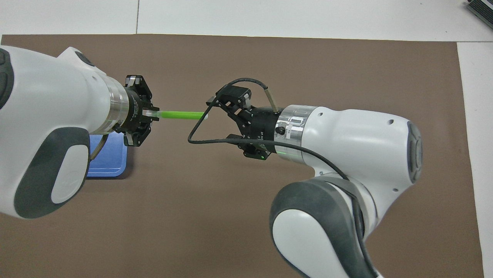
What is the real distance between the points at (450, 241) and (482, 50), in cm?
67.2
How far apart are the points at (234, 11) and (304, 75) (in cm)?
34.1
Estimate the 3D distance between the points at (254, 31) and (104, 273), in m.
0.926
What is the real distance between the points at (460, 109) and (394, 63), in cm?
26.4
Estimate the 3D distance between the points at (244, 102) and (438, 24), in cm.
92.0
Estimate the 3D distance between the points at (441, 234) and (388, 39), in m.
0.676
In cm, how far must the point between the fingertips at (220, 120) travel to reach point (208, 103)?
5.1
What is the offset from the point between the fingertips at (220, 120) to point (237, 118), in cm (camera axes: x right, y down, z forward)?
3.6, 0.1, -7.5
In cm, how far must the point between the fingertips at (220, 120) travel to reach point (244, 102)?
11.3
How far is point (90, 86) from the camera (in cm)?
31.8
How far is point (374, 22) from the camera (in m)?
0.944
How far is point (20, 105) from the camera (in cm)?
23.6
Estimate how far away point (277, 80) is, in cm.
91.8
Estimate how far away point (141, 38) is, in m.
0.926
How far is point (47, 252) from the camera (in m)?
0.819
